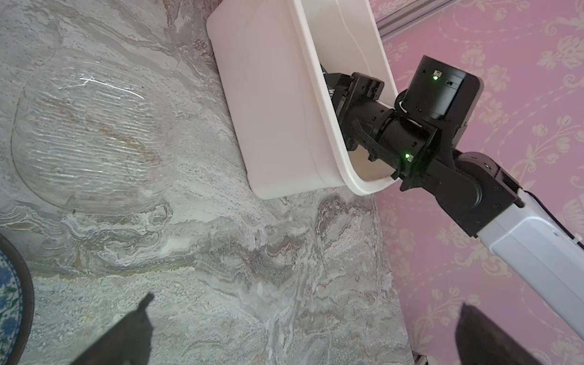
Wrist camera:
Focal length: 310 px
[request] What's the camera's distance to the spot at pixel (x=294, y=148) (cm)? Roughly is fine. Digits only.
[reply] 39
[request] What's the length of the vector from the spot at pixel (x=294, y=148) to the spot at pixel (x=113, y=149) (cm)? Roughly is fine. Digits only.
[reply] 20
[request] Please report the distance between the lens and the spot at pixel (x=189, y=336). [cm] Roughly is fine. Digits only.
[reply] 36
[request] What distance is the spot at pixel (x=470, y=251) from the camera at (cm)? Roughly is fine. Digits only.
[reply] 69
[request] In this picture, how far from the camera is the spot at pixel (x=83, y=150) (cm)? Roughly is fine. Digits only.
[reply] 32
[request] How far do you reckon the spot at pixel (x=470, y=251) is from the spot at pixel (x=189, y=336) (cm)? Roughly is fine. Digits only.
[reply] 59
[request] How far does the spot at pixel (x=83, y=150) sit from the spot at pixel (x=277, y=13) (cm)? Roughly is fine. Digits only.
[reply] 25
